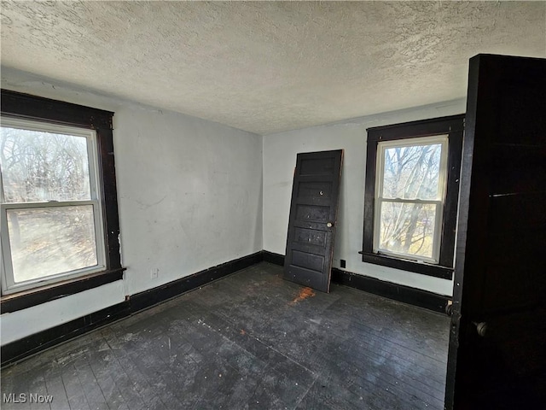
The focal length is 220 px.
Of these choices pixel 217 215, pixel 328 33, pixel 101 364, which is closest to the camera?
pixel 328 33

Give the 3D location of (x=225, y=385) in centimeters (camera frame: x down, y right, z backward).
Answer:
(133, -35, -164)

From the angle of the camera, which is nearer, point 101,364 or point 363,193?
point 101,364

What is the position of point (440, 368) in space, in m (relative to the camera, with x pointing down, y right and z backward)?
(1.33, 1.37, -1.81)

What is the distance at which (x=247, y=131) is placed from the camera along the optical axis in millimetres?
3758

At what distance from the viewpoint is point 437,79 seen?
1876 mm

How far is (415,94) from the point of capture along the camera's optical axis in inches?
86.0

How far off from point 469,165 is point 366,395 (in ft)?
5.43

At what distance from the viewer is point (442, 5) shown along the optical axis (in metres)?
1.07

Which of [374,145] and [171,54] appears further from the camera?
[374,145]

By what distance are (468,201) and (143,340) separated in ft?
8.83

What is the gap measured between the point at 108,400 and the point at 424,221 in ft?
11.0

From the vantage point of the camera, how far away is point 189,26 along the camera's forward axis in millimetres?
1216

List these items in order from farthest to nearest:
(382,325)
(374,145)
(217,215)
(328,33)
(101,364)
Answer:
1. (217,215)
2. (374,145)
3. (382,325)
4. (101,364)
5. (328,33)

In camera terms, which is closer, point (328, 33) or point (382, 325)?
point (328, 33)

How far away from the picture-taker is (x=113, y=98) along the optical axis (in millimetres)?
2305

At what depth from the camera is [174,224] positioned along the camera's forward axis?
2912 mm

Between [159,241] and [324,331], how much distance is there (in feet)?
7.13

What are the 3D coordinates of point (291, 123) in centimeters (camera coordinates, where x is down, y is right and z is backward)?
(-121, 27, -329)

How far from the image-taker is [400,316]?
8.28 feet

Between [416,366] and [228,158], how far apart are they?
3272 mm

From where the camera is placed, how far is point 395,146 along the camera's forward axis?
111 inches

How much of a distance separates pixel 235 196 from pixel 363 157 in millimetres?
2058
